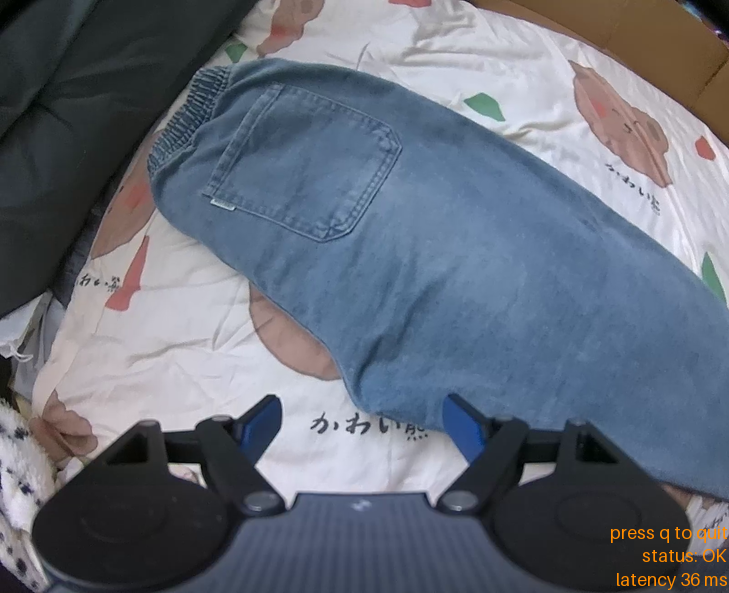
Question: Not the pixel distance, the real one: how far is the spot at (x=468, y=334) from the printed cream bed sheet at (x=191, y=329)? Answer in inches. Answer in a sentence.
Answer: As the crow flies, the spot at (x=468, y=334) to the printed cream bed sheet at (x=191, y=329) is 9.4 in.

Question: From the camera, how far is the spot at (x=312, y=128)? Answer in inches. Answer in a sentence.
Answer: The spot at (x=312, y=128) lies at roughly 10.8 in from the camera.

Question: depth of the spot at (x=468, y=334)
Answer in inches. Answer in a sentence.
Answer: Along the camera's viewing axis, the spot at (x=468, y=334) is 9.9 in out.

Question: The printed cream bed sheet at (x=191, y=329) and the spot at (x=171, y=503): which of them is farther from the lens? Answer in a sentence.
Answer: Seen from the camera, of the printed cream bed sheet at (x=191, y=329) and the spot at (x=171, y=503) the further one is the printed cream bed sheet at (x=191, y=329).

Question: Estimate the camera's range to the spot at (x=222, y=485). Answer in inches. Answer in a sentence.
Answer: Measured from the camera, the spot at (x=222, y=485) is 2.5 in away.

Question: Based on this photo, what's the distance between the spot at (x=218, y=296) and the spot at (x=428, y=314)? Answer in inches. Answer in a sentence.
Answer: A straight line from the spot at (x=218, y=296) to the spot at (x=428, y=314) would be 7.2 in long.

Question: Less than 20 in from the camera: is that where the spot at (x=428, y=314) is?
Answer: yes

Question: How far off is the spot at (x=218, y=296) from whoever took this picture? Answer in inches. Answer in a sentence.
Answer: From the viewpoint of this photo, the spot at (x=218, y=296) is 11.1 in away.

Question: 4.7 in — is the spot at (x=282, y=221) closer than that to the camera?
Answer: no

